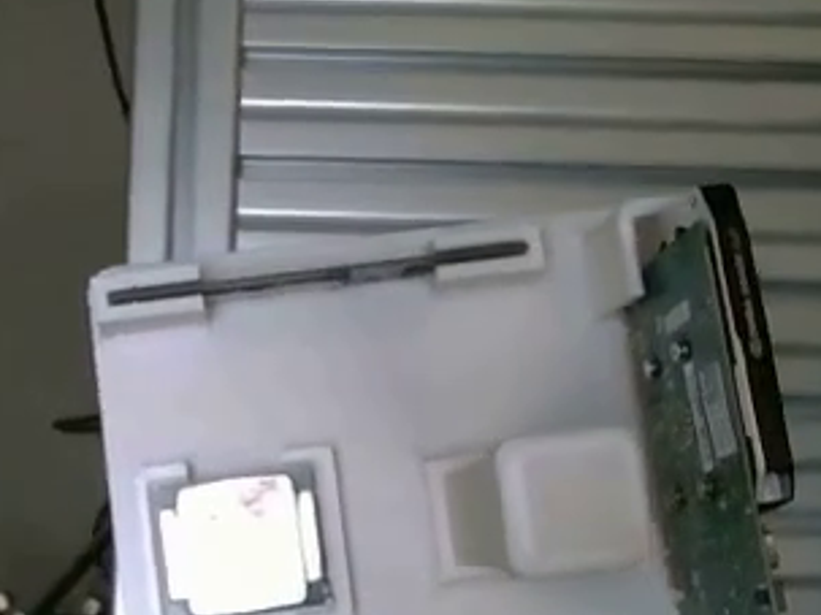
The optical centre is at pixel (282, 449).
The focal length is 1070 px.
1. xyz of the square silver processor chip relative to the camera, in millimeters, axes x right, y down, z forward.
-14, 28, 340
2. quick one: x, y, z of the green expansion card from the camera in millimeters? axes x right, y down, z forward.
120, -3, 308
